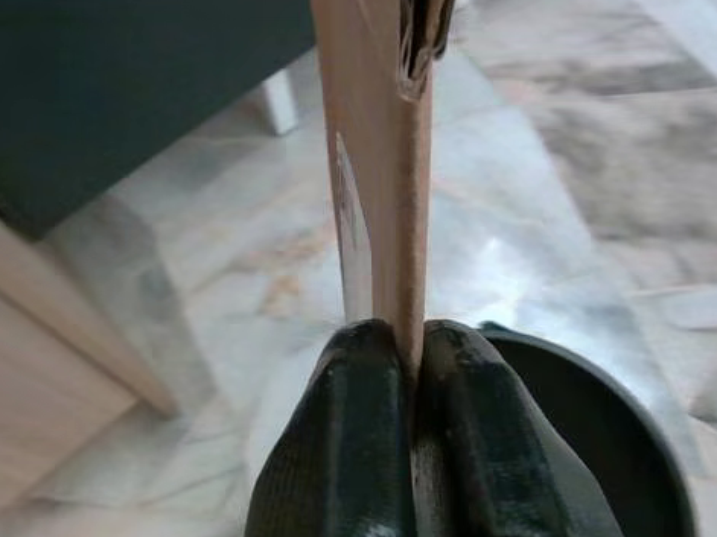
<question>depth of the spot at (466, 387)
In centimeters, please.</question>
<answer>Somewhere near 7.0 cm.</answer>
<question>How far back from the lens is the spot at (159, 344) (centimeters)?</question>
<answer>The depth is 85.2 cm.</answer>
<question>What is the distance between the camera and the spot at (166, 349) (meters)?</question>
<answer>It's about 0.848 m away.</answer>
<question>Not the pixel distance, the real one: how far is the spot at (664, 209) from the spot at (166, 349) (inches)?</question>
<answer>I'd say 28.8 in.</answer>
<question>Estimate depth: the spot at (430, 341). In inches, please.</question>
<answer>Maybe 3.2 in.</answer>
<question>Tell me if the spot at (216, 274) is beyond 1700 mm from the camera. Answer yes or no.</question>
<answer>no</answer>
